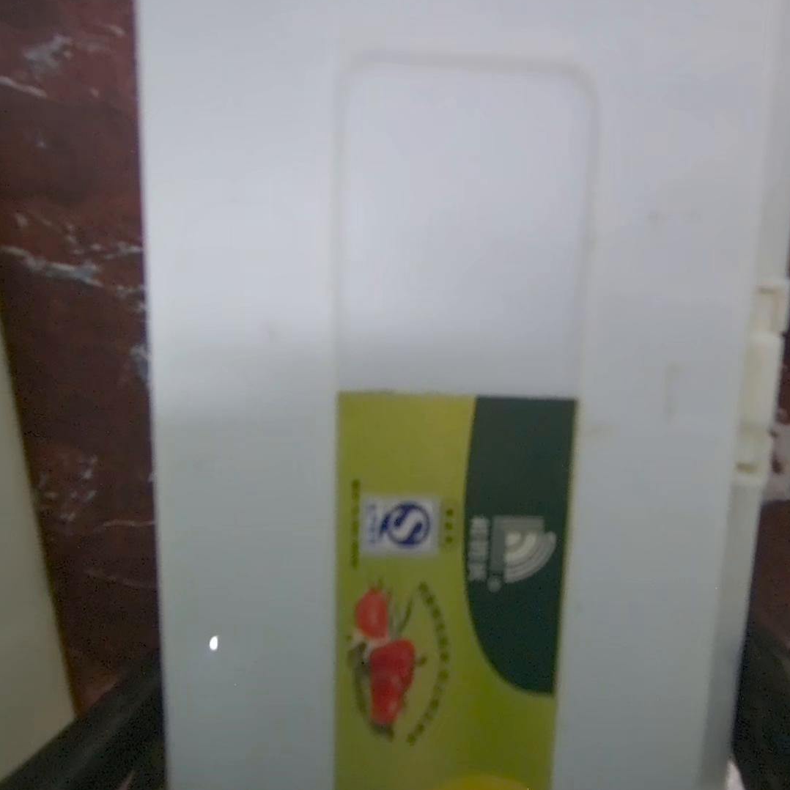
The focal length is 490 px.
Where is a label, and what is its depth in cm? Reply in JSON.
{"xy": [453, 468], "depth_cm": 5.9}
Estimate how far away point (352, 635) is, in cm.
6.1
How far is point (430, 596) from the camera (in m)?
0.060
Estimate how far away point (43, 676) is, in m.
0.093
